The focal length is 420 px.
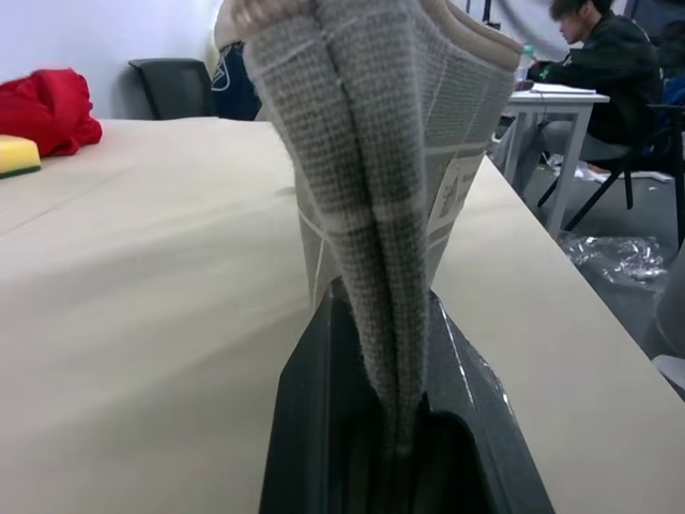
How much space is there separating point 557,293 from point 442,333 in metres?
0.195

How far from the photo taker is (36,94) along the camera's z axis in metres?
0.469

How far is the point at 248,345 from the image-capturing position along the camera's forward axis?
18.2 centimetres

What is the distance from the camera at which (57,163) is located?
18.99 inches

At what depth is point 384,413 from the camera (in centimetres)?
6.2

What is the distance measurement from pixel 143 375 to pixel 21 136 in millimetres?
450

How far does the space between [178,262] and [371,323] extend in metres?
0.217

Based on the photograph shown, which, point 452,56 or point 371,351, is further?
point 452,56

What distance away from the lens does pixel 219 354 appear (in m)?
0.177

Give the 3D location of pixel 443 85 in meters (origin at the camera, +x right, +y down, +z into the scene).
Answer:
(0.023, -0.039, 0.095)

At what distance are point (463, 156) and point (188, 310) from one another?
0.146 meters

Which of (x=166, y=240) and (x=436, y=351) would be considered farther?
(x=166, y=240)

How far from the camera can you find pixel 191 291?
22.2cm

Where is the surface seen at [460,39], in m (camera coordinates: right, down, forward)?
(0.026, -0.048, 0.090)

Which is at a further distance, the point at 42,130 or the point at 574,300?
the point at 42,130

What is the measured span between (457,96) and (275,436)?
89 mm

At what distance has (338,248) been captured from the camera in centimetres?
6.2

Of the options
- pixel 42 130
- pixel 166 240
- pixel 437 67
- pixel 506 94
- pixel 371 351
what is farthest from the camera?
pixel 42 130

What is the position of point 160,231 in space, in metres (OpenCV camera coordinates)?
(-0.129, -0.019, 0.297)

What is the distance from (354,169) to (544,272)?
231 mm

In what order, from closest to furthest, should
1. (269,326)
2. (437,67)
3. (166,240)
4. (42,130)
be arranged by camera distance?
(437,67)
(269,326)
(166,240)
(42,130)

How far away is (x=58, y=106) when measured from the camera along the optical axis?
1.563 feet

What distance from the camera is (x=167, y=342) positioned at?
0.604 ft
